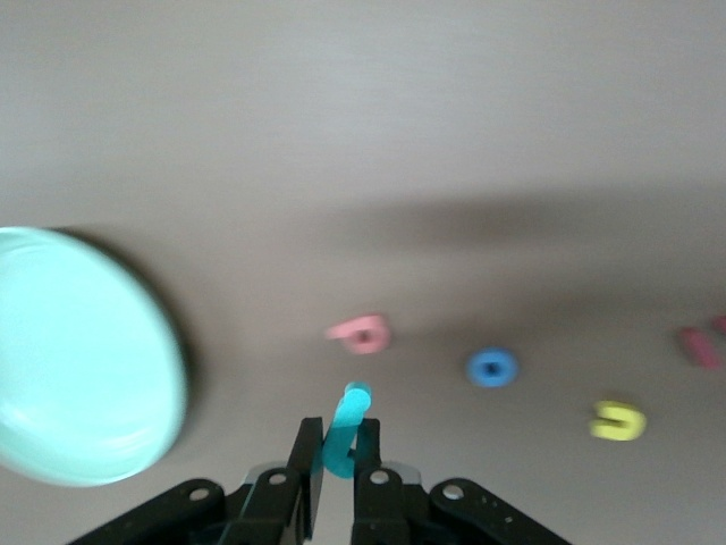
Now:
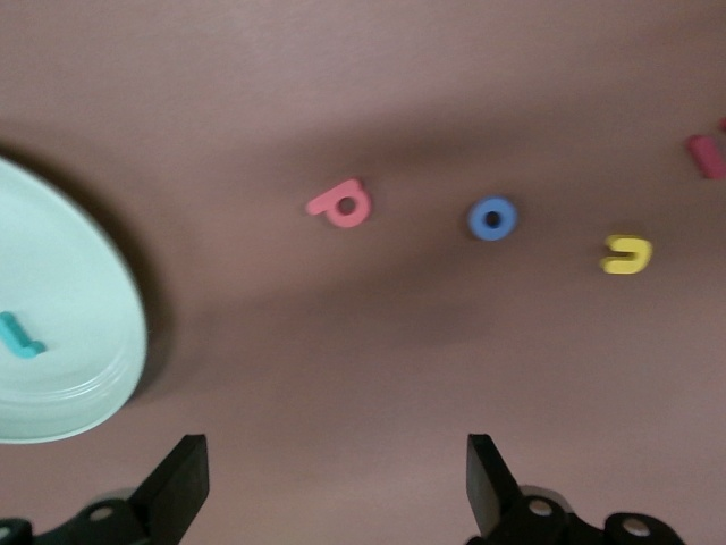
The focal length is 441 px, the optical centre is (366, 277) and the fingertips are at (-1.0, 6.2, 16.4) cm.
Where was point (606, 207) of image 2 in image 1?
[601, 376]
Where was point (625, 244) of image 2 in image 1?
[618, 412]
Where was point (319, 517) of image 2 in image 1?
out of view
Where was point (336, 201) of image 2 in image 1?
[354, 331]
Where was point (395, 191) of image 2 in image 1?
[411, 330]
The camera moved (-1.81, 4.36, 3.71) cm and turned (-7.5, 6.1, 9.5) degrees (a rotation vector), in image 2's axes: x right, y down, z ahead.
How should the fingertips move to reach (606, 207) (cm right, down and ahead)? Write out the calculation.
In image 1: (601, 376)
Lens distortion: small
Without the rotation = (601, 376) rotated by (7.5, -6.1, -9.5) degrees = (548, 280)
Disparity in y = 280 - 207 = 73 px
Pixels from centre = 280 - 277 = 3 px
Depth = (focal length * move down - pixels from centre * move ahead) / disparity = (441 * 4.36 - 3 * 3.71) / 73 = (1922.76 - 11.13) / 73 = 1911.63 / 73 = 26.2 cm
Right of the camera = (x - centre x) * depth / focal length = (606 - 366) * 26.2 / 441 = 14.3 cm
Down from the camera = (y - centre y) * depth / focal length = (207 - 277) * 26.2 / 441 = -4.2 cm
From the fingertips = (right, down, depth) - fingertips = (14.3, -4.2, 26.2) - (-1.0, 6.2, 16.4) = (15.3, -10.4, 9.8) cm
Is that point where the fingertips would close? no
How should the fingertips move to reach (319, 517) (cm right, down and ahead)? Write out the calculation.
In image 1: out of view, so can't triangulate
Estimated depth ~ 36.1 cm
Right of the camera ~ -3.9 cm
Down from the camera ~ 19.8 cm
From the fingertips = (right, down, depth) - fingertips = (-3.9, 19.8, 36.1) - (-1.0, 6.2, 16.4) = (-2.9, 13.6, 19.7) cm
Is that point where the fingertips would close? no
